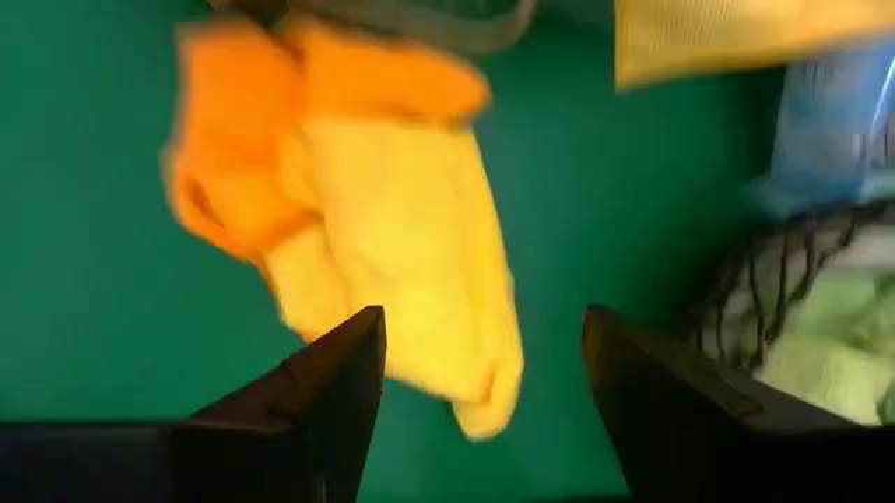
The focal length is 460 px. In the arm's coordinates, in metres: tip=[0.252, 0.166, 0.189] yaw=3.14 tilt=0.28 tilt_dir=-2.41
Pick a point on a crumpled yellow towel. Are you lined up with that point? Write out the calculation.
Crumpled yellow towel: pixel (406, 239)
Spot straight below the gripper: (407, 238)
Error right in the image ≈ 0.000 m
Error up in the image ≈ -0.001 m
Image right, in the arm's axes = (cos(yaw), sin(yaw)) = (cos(3.14), sin(3.14)) = (-1.000, 0.002)
Image up, in the arm's axes = (-sin(yaw), cos(yaw)) = (-0.002, -1.000)
Move = error right * image right + error up * image up = 0.000 * (-1.000, 0.002) + (-0.001) * (-0.002, -1.000) = (0.000, 0.001) m
Goal = tip + move = (0.252, 0.166) + (0.000, 0.001) = (0.252, 0.167) m
Length of the move = sqrt(0.000^2 + 0.001^2) = 0.001 m
Lined up (within 0.02 m)? 0.001 < 0.02, so yes
